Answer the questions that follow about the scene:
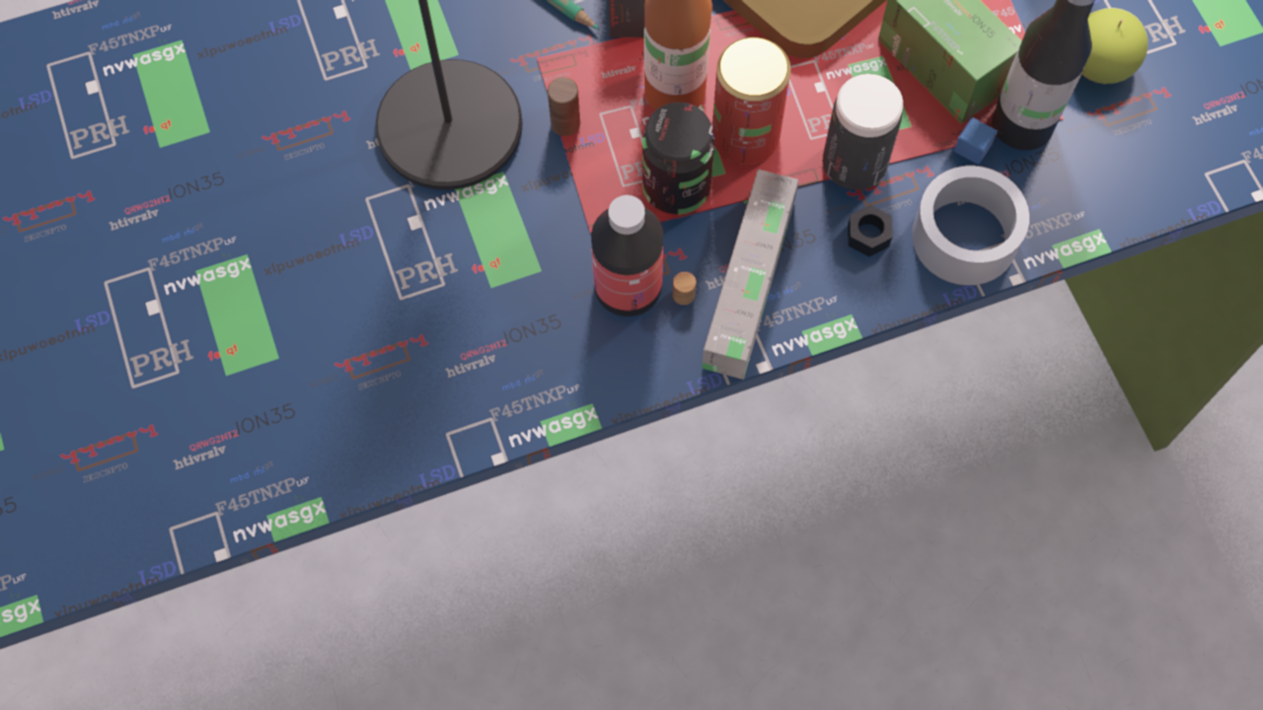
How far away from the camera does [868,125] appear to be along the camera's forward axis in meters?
1.39

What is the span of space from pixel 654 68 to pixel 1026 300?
1.12 meters

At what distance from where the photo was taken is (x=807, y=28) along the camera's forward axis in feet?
5.12

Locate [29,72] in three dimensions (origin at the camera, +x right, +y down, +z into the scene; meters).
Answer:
(-0.591, -0.278, 1.552)

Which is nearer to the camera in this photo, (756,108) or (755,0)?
(756,108)

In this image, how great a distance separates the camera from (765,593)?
223.1 cm

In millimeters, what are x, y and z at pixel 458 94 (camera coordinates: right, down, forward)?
(-167, -252, 1524)

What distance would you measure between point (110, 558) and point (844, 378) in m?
1.26

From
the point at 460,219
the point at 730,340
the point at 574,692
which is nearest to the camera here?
the point at 730,340

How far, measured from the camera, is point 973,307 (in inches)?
57.72

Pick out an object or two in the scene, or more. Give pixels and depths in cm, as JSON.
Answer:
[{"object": "can", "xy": [750, 100], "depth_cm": 139.6}, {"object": "bottle", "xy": [627, 257], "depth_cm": 134.8}]

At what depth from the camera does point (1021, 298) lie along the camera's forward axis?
2.40 m

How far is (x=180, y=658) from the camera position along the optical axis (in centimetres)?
219.9

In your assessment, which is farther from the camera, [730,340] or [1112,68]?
[1112,68]

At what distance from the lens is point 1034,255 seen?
1.47 meters

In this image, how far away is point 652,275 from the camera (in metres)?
1.39

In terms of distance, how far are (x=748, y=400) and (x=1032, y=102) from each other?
0.97 m

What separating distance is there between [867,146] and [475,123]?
37.5 cm
